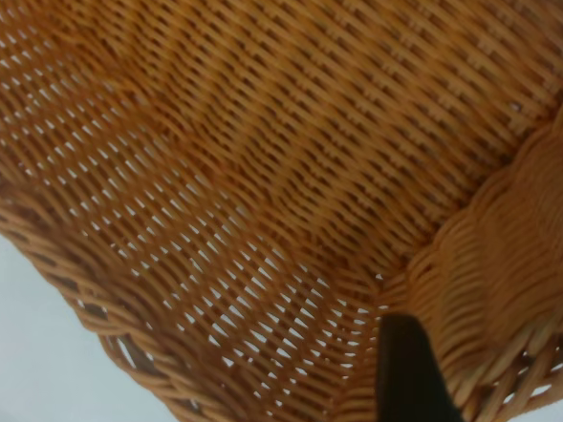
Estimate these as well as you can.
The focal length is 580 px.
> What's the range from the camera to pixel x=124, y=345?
193 mm
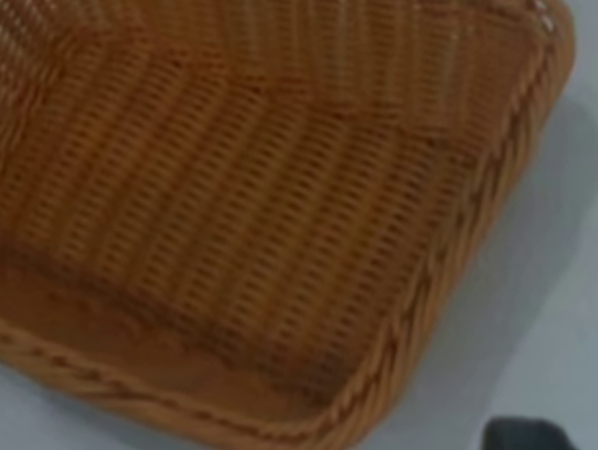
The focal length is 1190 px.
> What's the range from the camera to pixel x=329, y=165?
516 mm
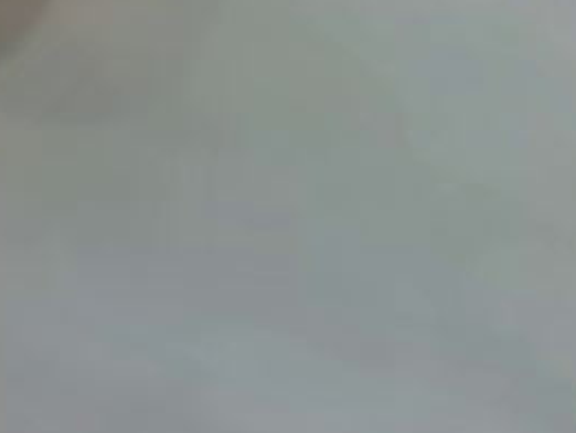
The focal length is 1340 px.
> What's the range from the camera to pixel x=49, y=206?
476 mm
